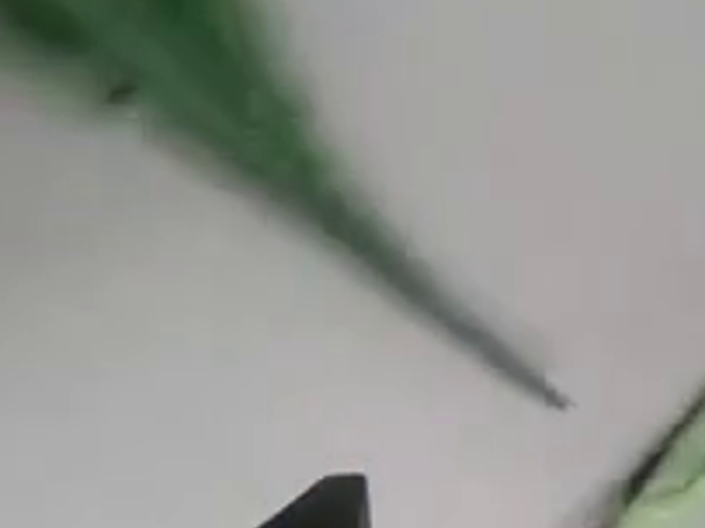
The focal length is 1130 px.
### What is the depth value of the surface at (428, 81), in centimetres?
22.0cm from the camera.

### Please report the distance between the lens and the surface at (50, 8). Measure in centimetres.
Its depth is about 15.9cm.

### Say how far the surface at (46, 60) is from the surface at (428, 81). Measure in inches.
~3.2in

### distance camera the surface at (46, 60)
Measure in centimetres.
It's roughly 16.3cm from the lens.

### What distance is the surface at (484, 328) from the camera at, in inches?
Roughly 11.1in.

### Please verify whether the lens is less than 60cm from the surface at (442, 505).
yes

